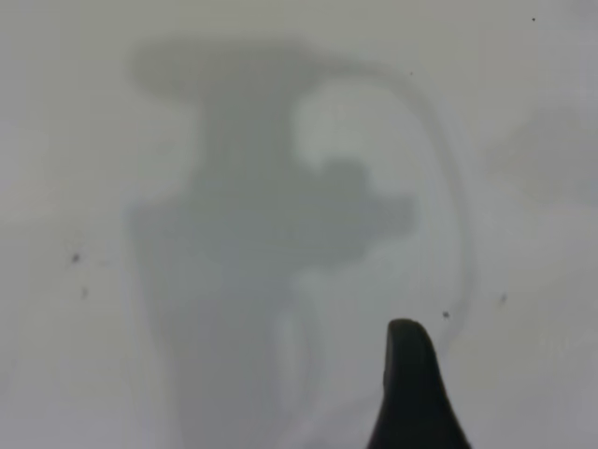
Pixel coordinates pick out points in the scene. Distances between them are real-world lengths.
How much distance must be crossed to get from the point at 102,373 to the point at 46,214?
3.84 inches

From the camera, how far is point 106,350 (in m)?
0.332

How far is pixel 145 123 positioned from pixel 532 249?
0.758 feet

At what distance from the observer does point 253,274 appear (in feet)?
1.079

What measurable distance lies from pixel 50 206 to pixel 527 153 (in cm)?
26.3

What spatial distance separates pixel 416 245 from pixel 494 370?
98 mm

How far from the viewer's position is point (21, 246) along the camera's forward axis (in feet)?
1.026

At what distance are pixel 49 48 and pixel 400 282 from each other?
22.6 cm

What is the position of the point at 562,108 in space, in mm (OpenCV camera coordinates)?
(143, -68, 321)

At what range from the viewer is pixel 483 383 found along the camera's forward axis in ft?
1.180

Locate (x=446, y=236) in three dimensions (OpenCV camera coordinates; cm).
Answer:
(8.2, 0.3, 33.4)

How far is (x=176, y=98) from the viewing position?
0.301 metres

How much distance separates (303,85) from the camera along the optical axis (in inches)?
12.00

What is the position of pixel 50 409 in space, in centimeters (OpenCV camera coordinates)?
(-14.8, 10.4, 33.7)

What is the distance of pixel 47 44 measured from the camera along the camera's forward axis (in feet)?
0.946

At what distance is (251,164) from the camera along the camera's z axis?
1.027ft

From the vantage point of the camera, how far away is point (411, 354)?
108 mm

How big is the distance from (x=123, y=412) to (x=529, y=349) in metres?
0.249
